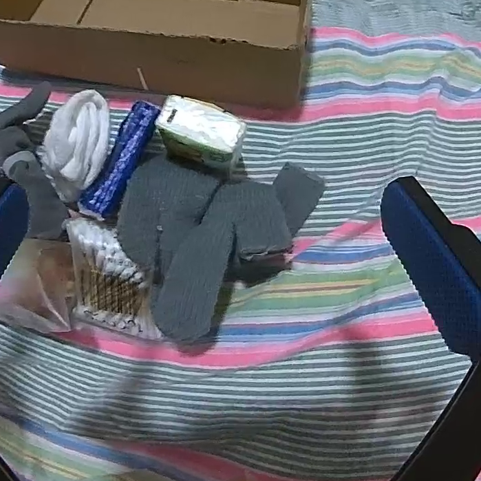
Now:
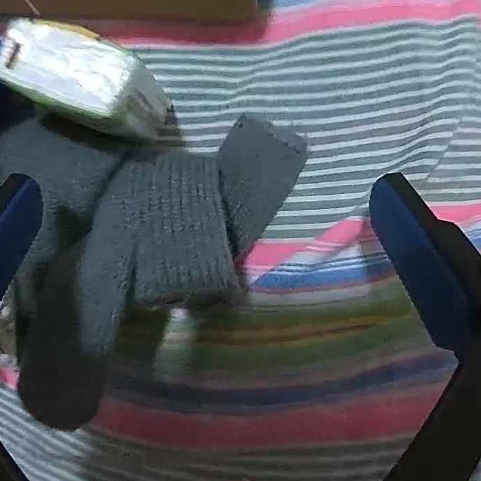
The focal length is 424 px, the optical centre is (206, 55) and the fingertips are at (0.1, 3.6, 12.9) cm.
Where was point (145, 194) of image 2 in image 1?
[238, 202]
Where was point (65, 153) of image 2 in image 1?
[189, 176]
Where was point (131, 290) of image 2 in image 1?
[232, 255]
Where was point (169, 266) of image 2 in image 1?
[256, 238]
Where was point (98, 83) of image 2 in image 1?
[225, 136]
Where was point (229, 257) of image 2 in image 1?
[289, 238]
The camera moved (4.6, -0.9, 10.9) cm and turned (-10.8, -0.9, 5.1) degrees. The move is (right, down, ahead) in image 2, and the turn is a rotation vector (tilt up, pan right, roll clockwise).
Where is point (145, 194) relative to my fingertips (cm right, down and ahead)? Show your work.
Same point in image 1: (238, 202)
Lens distortion: small
Without the rotation = (238, 202) rotated by (10.8, 0.9, -5.1) degrees = (252, 114)
Disparity in x = 252 - 145 = 107 px
Pixels from centre = 252 - 206 = 46 px
Depth = (focal length * move right - pixels from centre * move ahead) / disparity = (424 * 4.6 - 46 * 10.9) / 107 = (1950.4 - 501.4) / 107 = 1449 / 107 = 13.5 cm
Right of the camera = (x - centre x) * depth / focal length = (145 - 206) * 13.5 / 424 = -1.9 cm
Down from the camera = (y - centre y) * depth / focal length = (194 - 55) * 13.5 / 424 = 4.4 cm
Offset = (right, down, depth) - fingertips = (-1.9, 4.4, 13.5) - (0.1, 3.6, 12.9) = (-2.0, 0.8, 0.6) cm
Would closing now pinch that exact spot? maybe
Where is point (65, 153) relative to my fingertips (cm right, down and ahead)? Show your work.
Same point in image 1: (189, 176)
Lens distortion: large, but it mostly cancels out here
Without the rotation = (189, 176) rotated by (10.8, 0.9, -5.1) degrees = (203, 94)
Disparity in x = 203 - 65 = 138 px
Pixels from centre = 203 - 206 = -3 px
Depth = (focal length * move right - pixels from centre * move ahead) / disparity = (424 * 4.6 - (-3) * 10.9) / 138 = (1950.4 - (-32.7)) / 138 = 1983.1 / 138 = 14.4 cm
Right of the camera ≈ -5.0 cm
Down from the camera ≈ 3.5 cm
Offset = (right, down, depth) - fingertips = (-5.0, 3.5, 14.4) - (0.1, 3.6, 12.9) = (-5.1, -0.1, 1.5) cm
Would closing now pinch that exact spot? no
